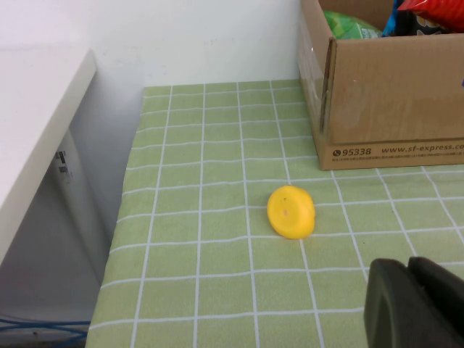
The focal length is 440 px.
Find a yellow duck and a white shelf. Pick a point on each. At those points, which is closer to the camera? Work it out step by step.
Yellow duck: at (291, 211), depth ≈ 36.8 cm
White shelf: at (36, 109), depth ≈ 45.4 cm
Compare the depths: 36.8 < 45.4
Answer: yellow duck
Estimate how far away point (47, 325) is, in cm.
85.3
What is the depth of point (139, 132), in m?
0.52
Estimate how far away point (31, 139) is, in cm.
41.5
